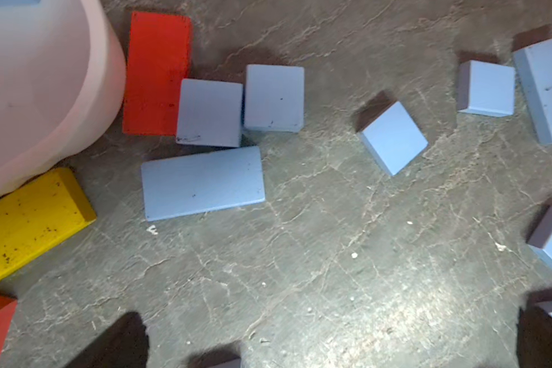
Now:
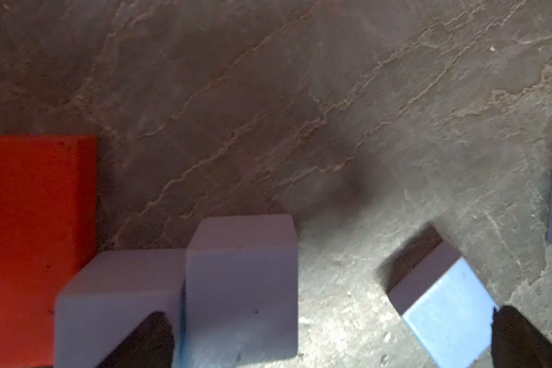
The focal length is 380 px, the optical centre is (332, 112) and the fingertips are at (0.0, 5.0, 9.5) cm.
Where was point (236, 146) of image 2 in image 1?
[268, 38]
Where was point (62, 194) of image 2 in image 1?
[180, 45]
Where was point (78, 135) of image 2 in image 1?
[186, 21]
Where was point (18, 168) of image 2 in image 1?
[159, 30]
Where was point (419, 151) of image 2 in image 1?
[375, 49]
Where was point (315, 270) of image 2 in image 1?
[312, 113]
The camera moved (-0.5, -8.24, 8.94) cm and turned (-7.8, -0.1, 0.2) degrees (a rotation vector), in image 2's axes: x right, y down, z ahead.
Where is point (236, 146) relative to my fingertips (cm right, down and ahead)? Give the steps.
Match in image 1: (268, 38)
Lens distortion: small
Without the rotation = (268, 38) rotated by (7.8, 0.1, -0.2) degrees = (266, -17)
Shift in y = -17 − 146 = -163 px
Pixels from centre = -17 − 112 = -129 px
Depth = (focal length × move down − pixels from centre × move ahead) / shift = (380 × (-8.24) − (-129) × 8.94) / (-163) = (-3131.2 − (-1153.26)) / (-163) = -1977.94 / (-163) = 12.1 cm
Right of the camera = (x − centre x) × depth / focal length = (236 − 332) × 12.1 / 380 = -3.1 cm
Down from the camera = (y − centre y) × depth / focal length = (146 − 112) × 12.1 / 380 = 1.1 cm
From the fingertips = (right, down, depth) − fingertips = (-3.1, 1.1, 12.1) − (0.0, 5.0, 9.5) = (-3.1, -3.9, 2.6) cm
Is that point where the fingertips would close? no
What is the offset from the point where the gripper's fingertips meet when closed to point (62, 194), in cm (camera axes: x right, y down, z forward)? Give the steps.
Match in image 1: (180, 45)
Lens distortion: small
Without the rotation = (180, 45) rotated by (7.8, 0.1, -0.2) degrees = (175, -9)
Shift in y = -9 − 194 = -203 px
Pixels from centre = -9 − 112 = -121 px
Depth = (focal length × move down − pixels from centre × move ahead) / shift = (380 × (-8.24) − (-121) × 8.94) / (-203) = (-3131.2 − (-1081.74)) / (-203) = -2049.46 / (-203) = 10.1 cm
Right of the camera ≈ -7.2 cm
Down from the camera ≈ 2.0 cm
From the fingertips = (right, down, depth) − fingertips = (-7.2, 2.0, 10.1) − (0.0, 5.0, 9.5) = (-7.2, -3.0, 0.6) cm
Is that point where the fingertips would close? no
